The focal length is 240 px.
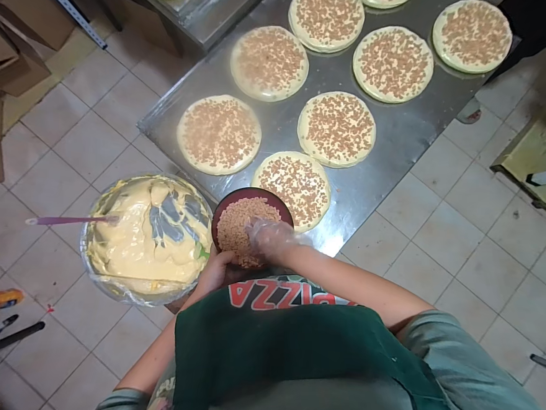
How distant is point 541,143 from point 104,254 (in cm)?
203.6

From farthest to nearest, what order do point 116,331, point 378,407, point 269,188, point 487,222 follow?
1. point 487,222
2. point 116,331
3. point 269,188
4. point 378,407

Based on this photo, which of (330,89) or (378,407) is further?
(330,89)

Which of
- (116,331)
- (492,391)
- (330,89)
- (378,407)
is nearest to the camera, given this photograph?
(378,407)

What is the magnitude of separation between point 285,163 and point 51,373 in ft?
5.33

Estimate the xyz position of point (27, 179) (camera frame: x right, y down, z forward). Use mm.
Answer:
(-1303, -135, 1272)

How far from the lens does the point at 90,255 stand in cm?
69.7

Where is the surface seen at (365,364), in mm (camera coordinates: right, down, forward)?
(75, 128, 193)

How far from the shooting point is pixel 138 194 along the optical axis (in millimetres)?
791

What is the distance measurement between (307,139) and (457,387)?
0.52m

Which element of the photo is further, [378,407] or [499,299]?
[499,299]

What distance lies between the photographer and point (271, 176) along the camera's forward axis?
58.4 cm

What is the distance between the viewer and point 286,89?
24.21 inches

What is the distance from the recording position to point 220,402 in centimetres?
19.1

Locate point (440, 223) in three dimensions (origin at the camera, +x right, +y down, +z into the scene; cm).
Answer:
(90.9, 9.9, 130.4)

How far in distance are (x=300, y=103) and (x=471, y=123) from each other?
1271mm

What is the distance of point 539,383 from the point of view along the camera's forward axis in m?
1.23

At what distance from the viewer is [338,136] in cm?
61.0

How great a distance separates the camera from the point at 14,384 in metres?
1.17

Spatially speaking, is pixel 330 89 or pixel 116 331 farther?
pixel 116 331

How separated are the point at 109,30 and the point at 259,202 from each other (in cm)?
153.2

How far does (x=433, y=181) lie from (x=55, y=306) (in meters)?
2.10

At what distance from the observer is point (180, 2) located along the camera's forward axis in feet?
1.83
